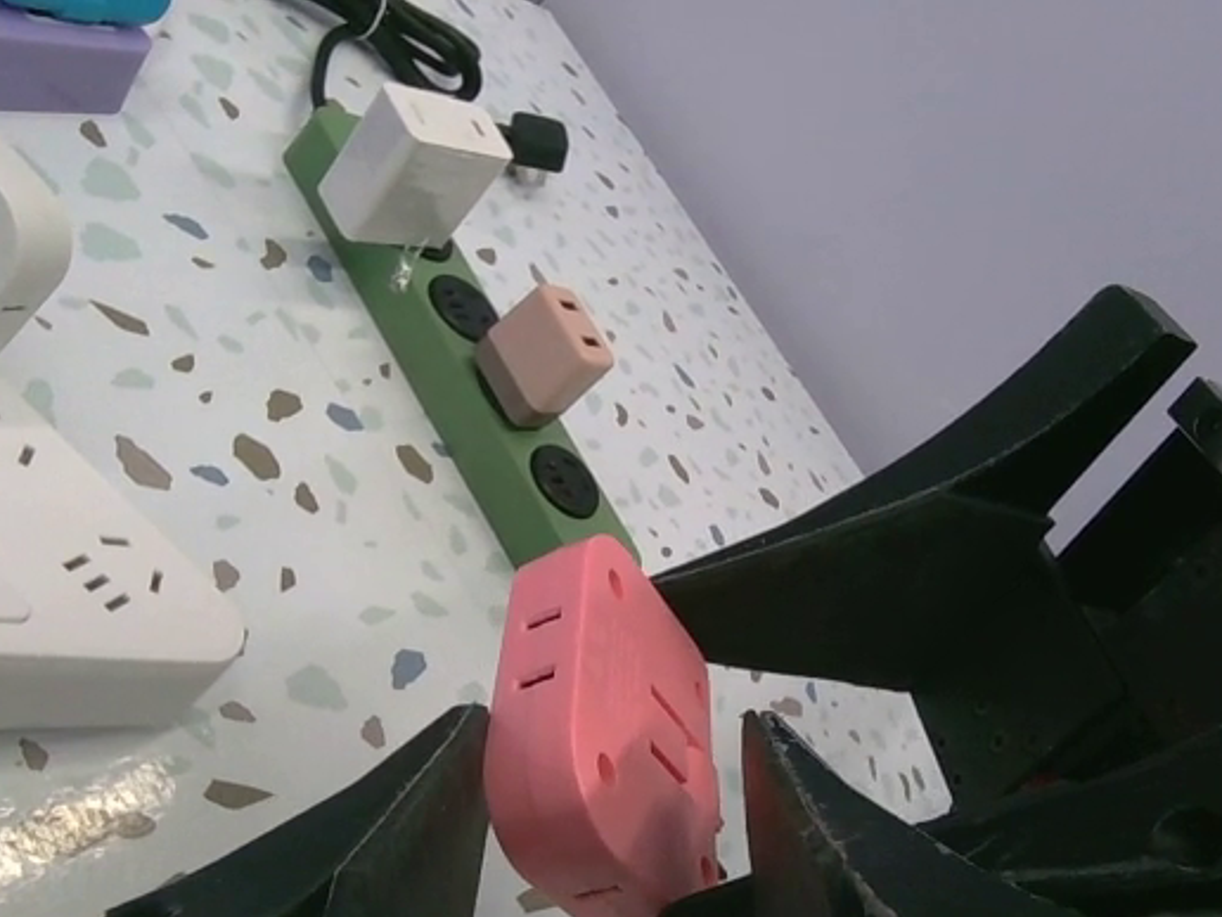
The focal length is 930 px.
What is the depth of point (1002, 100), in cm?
70.6
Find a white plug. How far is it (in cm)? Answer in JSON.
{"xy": [422, 157], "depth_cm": 34.6}
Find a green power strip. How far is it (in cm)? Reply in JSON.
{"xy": [496, 453], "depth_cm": 38.0}
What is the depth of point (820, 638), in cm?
20.5
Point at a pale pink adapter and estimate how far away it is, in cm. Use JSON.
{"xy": [600, 780], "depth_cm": 13.7}
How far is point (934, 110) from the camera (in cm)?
72.9
